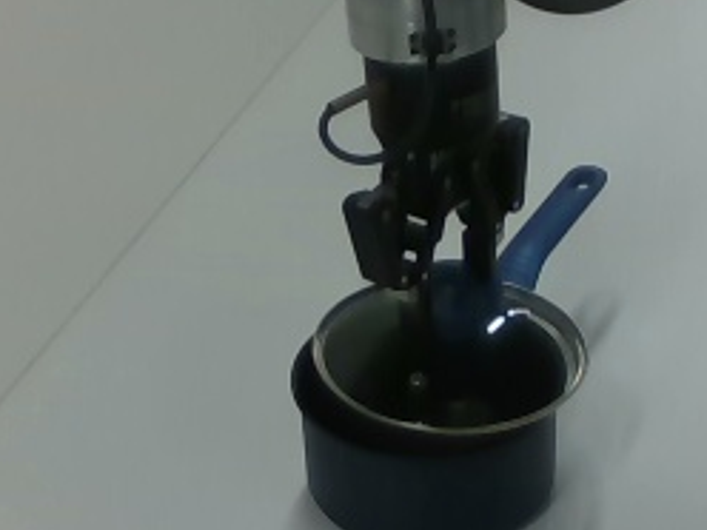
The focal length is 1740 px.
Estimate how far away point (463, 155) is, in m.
0.99
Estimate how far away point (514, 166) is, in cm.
103.3
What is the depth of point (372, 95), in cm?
96.0
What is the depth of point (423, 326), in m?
1.02
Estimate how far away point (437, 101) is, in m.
0.94
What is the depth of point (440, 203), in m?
0.98
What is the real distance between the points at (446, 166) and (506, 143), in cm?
5.8
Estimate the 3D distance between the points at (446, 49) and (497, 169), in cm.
14.1
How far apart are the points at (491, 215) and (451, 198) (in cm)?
5.3
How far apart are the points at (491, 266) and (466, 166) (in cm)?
8.1
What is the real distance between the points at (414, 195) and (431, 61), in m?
0.08
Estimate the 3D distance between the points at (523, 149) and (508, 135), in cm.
1.4
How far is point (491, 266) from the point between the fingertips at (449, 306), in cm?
3.5
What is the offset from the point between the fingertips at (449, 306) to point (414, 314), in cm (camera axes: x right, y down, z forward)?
-2.3, 0.6, -3.4
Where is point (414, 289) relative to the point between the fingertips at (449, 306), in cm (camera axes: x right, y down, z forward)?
-2.3, -0.8, -4.3
